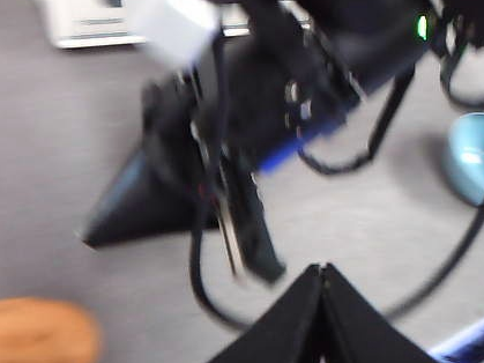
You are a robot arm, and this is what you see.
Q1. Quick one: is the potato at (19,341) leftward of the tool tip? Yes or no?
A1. Yes

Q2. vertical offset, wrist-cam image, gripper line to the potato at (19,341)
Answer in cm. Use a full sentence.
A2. Viewed through the wrist-mounted camera, the potato at (19,341) is displaced vertically from the gripper's boresight by 15.6 cm down.

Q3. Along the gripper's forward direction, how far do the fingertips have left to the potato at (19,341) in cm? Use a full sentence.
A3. The forward distance from the fingertips along the tool axis to the potato at (19,341) is 18.5 cm.

